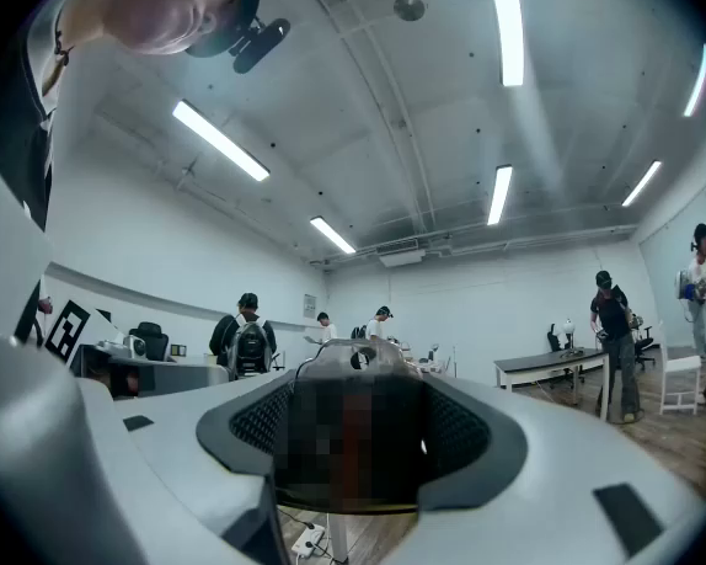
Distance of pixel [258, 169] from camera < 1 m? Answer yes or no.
no

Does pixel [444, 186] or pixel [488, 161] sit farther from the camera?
pixel [444, 186]

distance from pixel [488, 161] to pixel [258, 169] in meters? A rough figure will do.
approximately 3.3 m

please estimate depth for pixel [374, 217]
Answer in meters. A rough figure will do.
approximately 3.5 m

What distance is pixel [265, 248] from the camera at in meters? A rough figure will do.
approximately 3.5 m

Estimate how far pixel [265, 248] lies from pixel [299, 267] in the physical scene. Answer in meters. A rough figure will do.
approximately 1.0 m

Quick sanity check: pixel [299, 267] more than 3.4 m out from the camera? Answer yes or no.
yes

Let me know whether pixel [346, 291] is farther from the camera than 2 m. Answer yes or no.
yes

